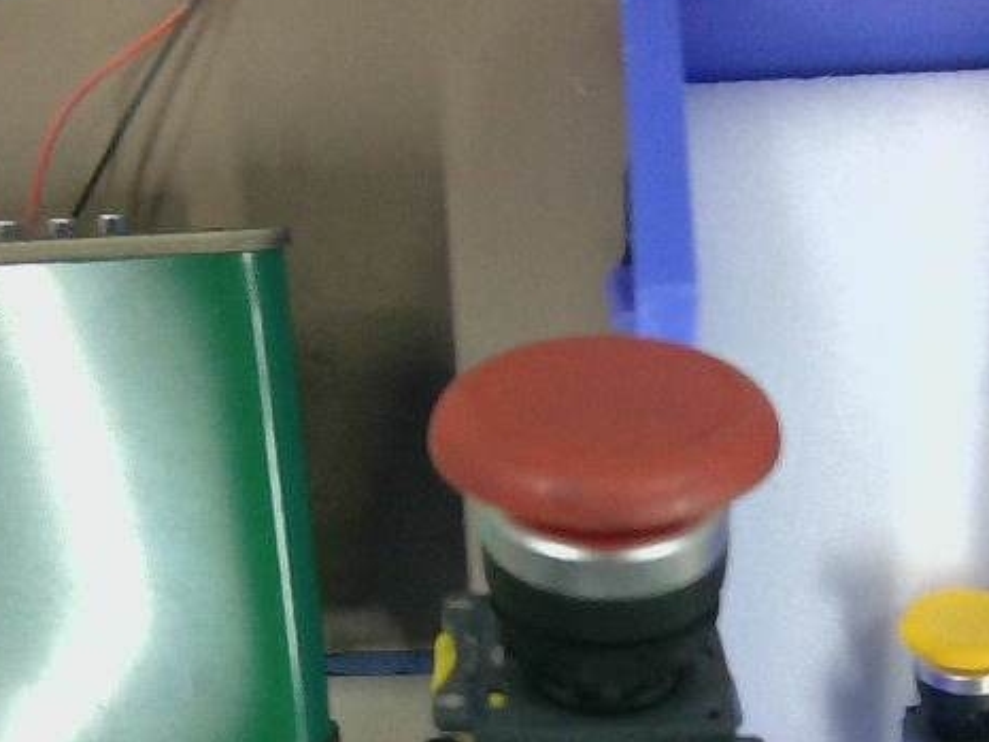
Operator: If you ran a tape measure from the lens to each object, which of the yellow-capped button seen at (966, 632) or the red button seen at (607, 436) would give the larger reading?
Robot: The yellow-capped button
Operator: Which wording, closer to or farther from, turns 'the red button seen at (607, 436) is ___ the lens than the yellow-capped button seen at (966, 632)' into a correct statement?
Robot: Closer to
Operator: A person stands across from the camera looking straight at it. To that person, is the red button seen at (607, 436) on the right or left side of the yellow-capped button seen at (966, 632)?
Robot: Right
